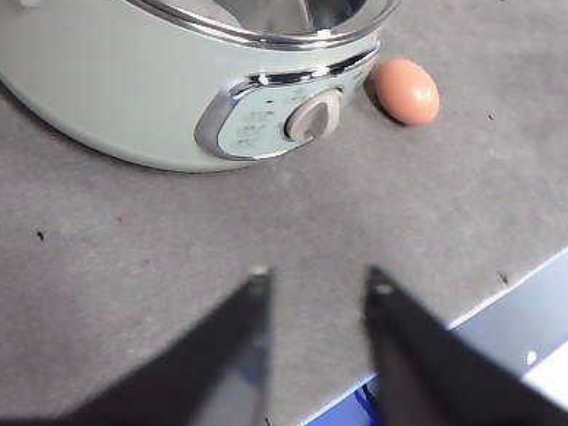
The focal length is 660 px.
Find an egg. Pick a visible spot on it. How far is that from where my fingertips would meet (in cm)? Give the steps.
Where the fingertips would meet: at (319, 290), depth ~ 13.3 cm
Egg: at (407, 92), depth ~ 52.1 cm
Forward = object depth - fingertip depth = 52.1 - 13.3 = 38.8 cm
Right of the fingertips ~ 6.9 cm
Down from the fingertips ~ -7.6 cm
Total distance = sqrt(forward**2 + right**2 + down**2) = sqrt(38.8**2 + 6.9**2 + (-7.6)**2) = 40.1 cm
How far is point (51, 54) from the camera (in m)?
0.331
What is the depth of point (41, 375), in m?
0.319
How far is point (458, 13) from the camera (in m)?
0.660
